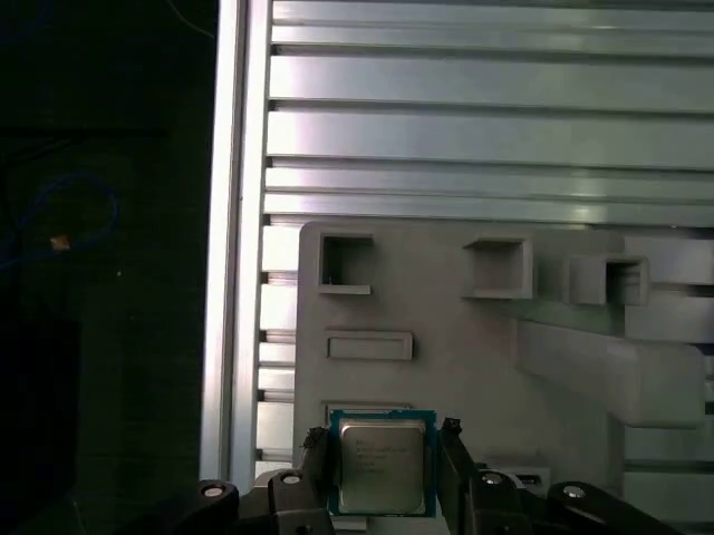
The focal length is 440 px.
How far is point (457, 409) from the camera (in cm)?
29.1
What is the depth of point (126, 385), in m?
1.153
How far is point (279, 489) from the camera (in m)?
0.105
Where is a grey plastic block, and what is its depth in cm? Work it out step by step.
Pixel: (343, 344)
Opposite edges: (325, 344), (411, 346)
Size in the image = √((411 - 325)² + (346 - 344)²) = 86 px
Actual size ≈ 5.5 cm
Distance from the camera = focal length × actual size / size in the image = 440 × 5.5 / 86 = 28.1 cm
